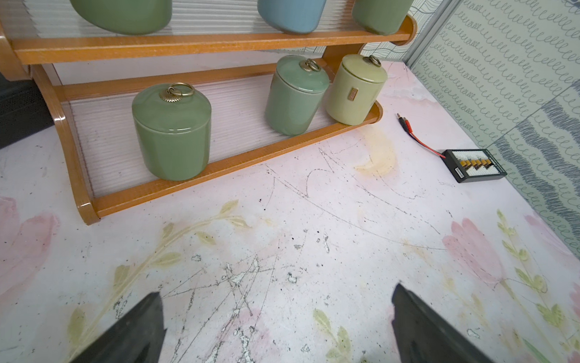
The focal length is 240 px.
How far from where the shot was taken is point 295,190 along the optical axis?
0.354 m

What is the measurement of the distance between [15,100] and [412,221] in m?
0.528

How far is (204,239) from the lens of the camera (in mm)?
275

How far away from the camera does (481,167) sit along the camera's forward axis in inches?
20.42

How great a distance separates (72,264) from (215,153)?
0.611 feet

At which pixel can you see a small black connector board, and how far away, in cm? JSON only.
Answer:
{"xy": [474, 164], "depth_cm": 51.4}

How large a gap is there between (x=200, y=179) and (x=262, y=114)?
16.8 cm

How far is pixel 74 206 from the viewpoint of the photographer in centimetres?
24.8

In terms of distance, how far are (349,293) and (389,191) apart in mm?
188

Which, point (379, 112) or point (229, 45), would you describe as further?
point (379, 112)

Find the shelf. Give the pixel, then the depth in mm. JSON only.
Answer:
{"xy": [202, 42], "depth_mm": 201}

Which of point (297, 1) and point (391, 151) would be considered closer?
point (297, 1)

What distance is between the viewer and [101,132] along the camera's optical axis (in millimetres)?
294

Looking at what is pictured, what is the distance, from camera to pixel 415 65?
786mm

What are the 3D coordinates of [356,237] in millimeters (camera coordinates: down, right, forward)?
(73, 94, 347)

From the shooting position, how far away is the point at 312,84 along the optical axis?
0.322 metres

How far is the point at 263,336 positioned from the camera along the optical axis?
0.813 ft

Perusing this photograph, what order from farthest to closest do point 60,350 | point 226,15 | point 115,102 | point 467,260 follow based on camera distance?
1. point 467,260
2. point 115,102
3. point 226,15
4. point 60,350

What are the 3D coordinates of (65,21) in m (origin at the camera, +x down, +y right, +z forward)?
(-0.114, -0.171, 0.170)
